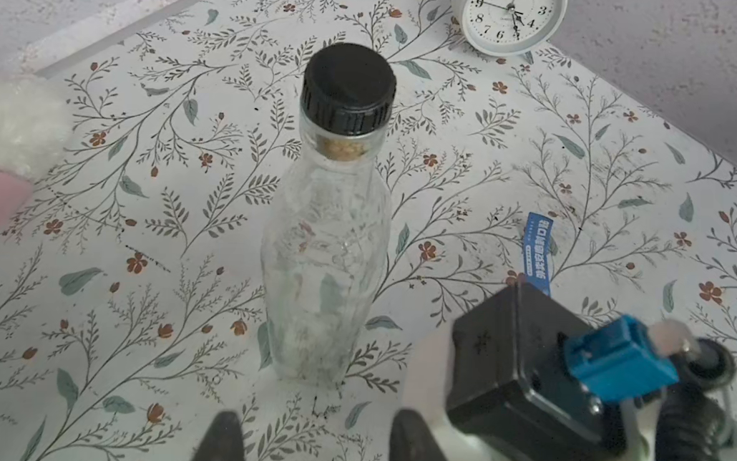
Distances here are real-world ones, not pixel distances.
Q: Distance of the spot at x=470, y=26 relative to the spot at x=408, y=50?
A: Around 70 mm, point to point.
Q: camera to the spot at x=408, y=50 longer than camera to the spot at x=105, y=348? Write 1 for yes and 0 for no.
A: 1
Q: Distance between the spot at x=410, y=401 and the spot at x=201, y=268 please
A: I'd say 286 mm.
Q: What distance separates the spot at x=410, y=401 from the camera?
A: Depth: 139 mm.
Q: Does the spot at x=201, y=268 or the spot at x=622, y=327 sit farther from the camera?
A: The spot at x=201, y=268, I'd say.
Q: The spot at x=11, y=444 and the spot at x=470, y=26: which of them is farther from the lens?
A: Looks like the spot at x=470, y=26.
